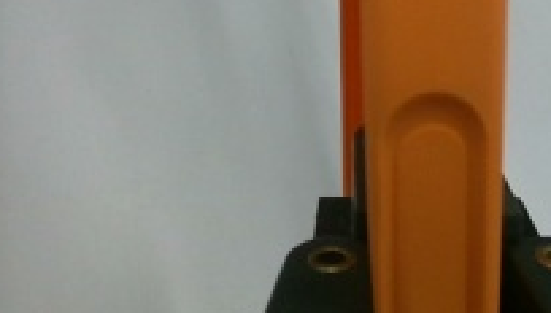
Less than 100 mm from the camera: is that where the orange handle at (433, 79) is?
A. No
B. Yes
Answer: B
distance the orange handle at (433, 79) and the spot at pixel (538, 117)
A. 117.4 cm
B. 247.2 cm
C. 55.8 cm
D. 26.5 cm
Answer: D
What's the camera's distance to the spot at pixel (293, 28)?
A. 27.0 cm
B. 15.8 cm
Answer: A
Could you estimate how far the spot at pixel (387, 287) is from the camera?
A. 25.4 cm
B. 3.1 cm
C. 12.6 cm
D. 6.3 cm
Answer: D
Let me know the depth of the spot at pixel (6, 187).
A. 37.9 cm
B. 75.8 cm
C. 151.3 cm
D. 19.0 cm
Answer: D
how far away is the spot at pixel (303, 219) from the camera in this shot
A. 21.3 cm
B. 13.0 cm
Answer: A
